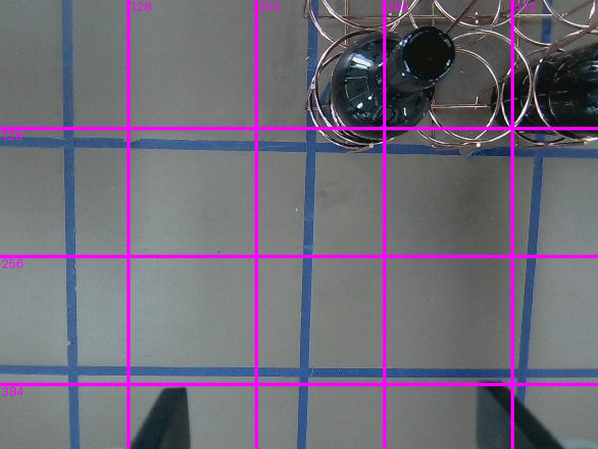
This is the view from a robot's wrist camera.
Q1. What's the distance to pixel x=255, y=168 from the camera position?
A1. About 48.1 centimetres

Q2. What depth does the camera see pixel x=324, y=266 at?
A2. About 49.5 centimetres

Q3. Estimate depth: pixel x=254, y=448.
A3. About 51.5 centimetres

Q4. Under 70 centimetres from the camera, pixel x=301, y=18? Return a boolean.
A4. True

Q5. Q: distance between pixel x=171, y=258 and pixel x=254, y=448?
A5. About 22.6 centimetres

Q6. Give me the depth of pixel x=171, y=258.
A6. About 48.9 centimetres

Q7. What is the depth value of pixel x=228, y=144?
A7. About 47.7 centimetres

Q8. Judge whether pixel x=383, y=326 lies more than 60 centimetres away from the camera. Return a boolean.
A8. False

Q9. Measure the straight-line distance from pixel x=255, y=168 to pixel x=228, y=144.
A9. About 3.7 centimetres

